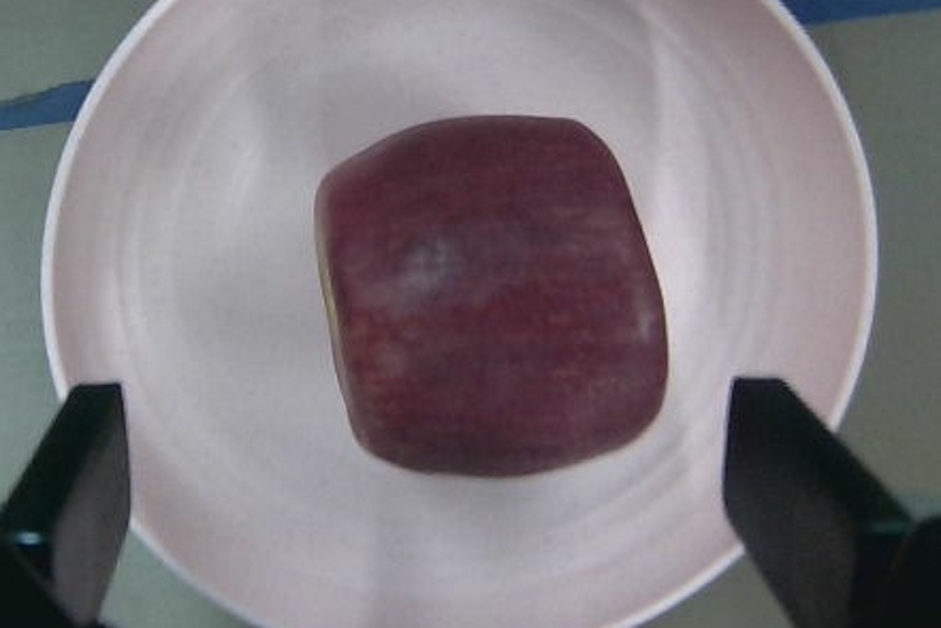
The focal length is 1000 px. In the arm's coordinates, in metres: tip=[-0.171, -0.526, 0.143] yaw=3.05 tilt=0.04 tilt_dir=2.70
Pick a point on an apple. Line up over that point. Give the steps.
Apple: at (493, 289)
Spot straight below the gripper: (416, 369)
Error right in the picture ≈ 0.014 m
Error up in the picture ≈ 0.014 m
Picture right, in the arm's axes = (cos(yaw), sin(yaw)) = (cos(3.05), sin(3.05)) = (-0.996, 0.091)
Picture up, in the arm's axes = (-sin(yaw), cos(yaw)) = (-0.091, -0.996)
Move = error right × picture right + error up × picture up = 0.014 × (-0.996, 0.091) + 0.014 × (-0.091, -0.996) = (-0.015, -0.013) m
New position = tip + move = (-0.171, -0.526) + (-0.015, -0.013) = (-0.186, -0.539) m
Distance to move = √((-0.015)² + (-0.013)²) = 0.01985 m
Lined up already (within 0.02 m)? 0.01985 < 0.02, so yes
